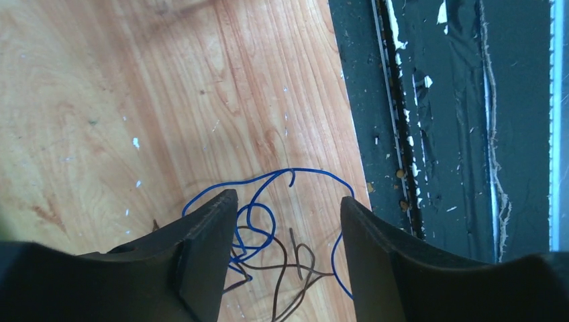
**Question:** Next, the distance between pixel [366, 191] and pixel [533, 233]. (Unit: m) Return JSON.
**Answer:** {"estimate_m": 0.167}

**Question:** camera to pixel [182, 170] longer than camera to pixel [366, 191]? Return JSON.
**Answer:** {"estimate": false}

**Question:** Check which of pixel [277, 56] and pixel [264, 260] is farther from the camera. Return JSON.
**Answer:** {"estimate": "pixel [264, 260]"}

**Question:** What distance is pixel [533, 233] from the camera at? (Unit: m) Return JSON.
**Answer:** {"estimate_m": 0.251}

